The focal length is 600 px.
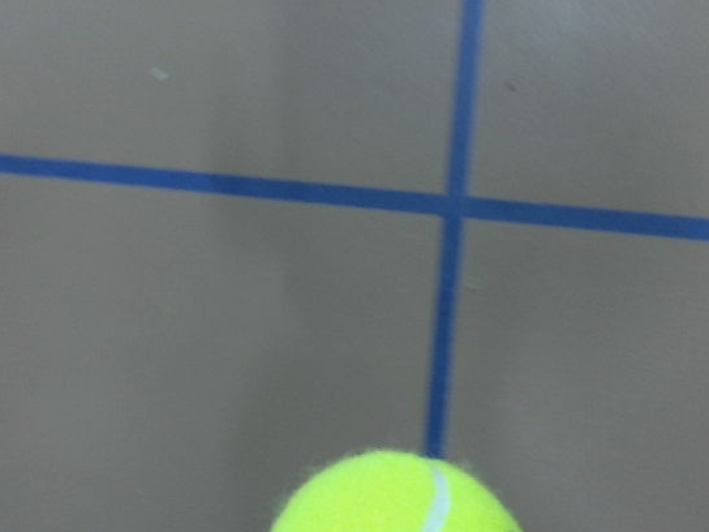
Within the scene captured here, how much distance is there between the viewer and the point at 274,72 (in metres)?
0.286

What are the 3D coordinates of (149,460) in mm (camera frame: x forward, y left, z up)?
(303, 104, -99)

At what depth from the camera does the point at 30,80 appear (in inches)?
11.91

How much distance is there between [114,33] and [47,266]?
0.402ft

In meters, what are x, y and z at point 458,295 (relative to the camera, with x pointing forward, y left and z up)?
(0.278, -0.048, -0.014)

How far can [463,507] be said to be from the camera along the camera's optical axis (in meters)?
0.126

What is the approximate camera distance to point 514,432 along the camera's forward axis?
0.909 ft

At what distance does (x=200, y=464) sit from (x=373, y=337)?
4.29 inches

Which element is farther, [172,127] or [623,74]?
[172,127]

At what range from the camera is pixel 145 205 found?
29.7cm

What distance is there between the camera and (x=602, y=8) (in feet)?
0.866

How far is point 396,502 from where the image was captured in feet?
0.405

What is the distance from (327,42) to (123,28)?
0.340 ft

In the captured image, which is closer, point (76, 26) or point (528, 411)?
point (528, 411)

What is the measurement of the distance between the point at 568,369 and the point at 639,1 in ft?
0.538

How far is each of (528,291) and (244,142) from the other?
0.151 meters

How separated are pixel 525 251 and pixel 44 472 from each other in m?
0.268

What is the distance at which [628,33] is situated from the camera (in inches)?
10.36

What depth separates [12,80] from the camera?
0.997 ft

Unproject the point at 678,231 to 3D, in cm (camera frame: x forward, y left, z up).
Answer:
(26.4, -14.1, 1.5)

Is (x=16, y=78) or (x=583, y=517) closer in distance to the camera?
(x=583, y=517)
